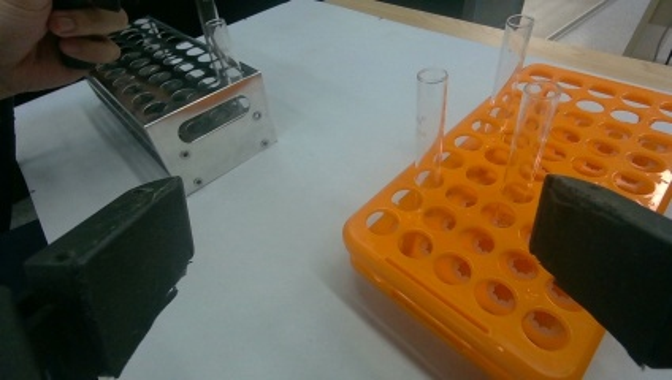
To put the orange plastic rack at pixel (438, 235) dead centre, is aiming the camera a bit more to the left the correct fix?
No
For a person standing where the camera is and facing the same way, which hand, right or left, is farther from the orange plastic rack at pixel (438, 235)?
Left
